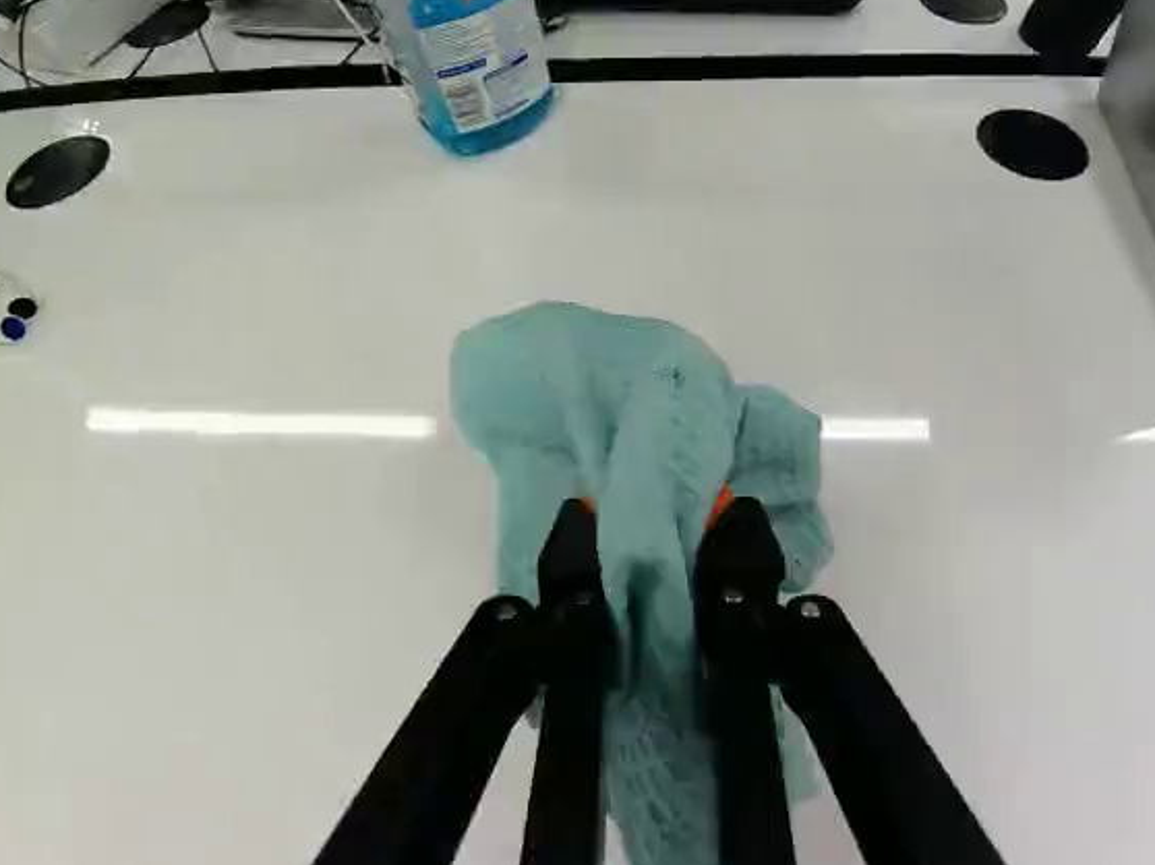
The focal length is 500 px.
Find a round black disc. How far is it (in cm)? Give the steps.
Pixel: (1033, 143)
Edge pixels: (978, 126), (1088, 163)
Span in the image = sqrt((1088 - 978)^2 + (163 - 126)^2) = 116 px
True span: about 9.0 cm
Depth = focal length * true span / span in the image = 500 * 9.0 / 116 = 38.8 cm
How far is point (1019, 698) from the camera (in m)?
0.227
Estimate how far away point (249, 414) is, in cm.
29.8
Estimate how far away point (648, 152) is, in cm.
40.3
